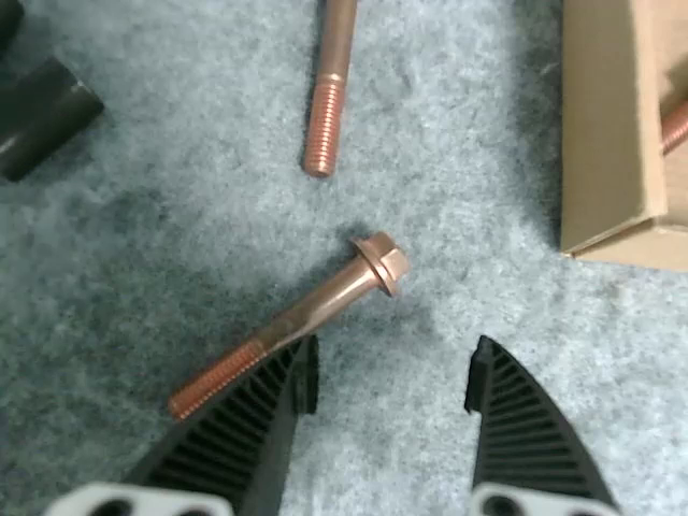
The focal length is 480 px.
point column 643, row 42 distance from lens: 115 millimeters.
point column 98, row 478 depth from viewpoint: 122 millimeters.
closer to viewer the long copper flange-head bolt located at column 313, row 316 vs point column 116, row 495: Point column 116, row 495.
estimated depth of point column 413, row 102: 151 millimeters.
